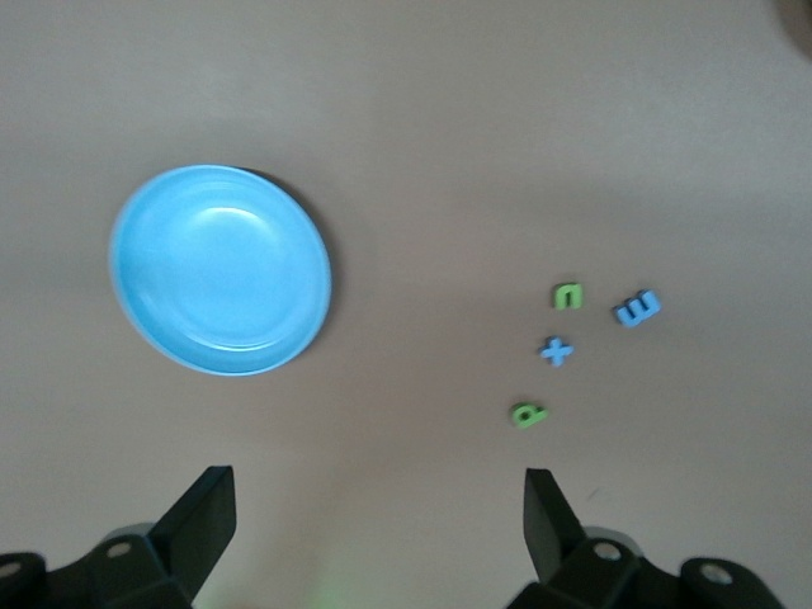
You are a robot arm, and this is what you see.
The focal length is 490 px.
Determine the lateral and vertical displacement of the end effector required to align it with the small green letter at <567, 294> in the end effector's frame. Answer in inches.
6.4 in right and 1.9 in up

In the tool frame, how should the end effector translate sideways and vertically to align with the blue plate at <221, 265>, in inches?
6.7 in left and 3.0 in up

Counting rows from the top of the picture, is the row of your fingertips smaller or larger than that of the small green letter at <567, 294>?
larger

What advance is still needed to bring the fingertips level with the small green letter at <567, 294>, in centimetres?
31.4 cm

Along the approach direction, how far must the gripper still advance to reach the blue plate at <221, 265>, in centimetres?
30.8 cm

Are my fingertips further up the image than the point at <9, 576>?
yes

